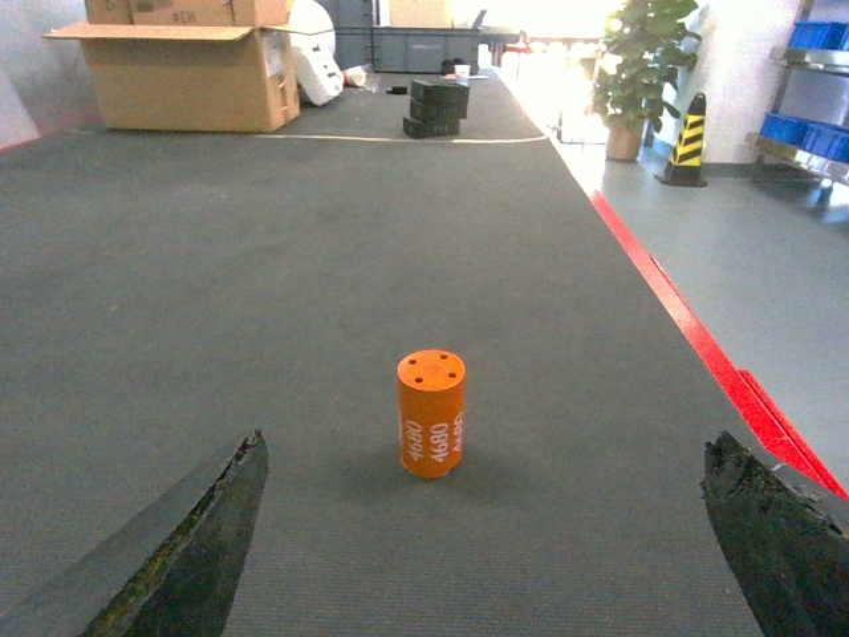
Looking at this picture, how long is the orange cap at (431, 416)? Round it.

4 inches.

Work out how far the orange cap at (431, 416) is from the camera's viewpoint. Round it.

14 inches.

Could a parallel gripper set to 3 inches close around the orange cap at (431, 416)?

Yes.

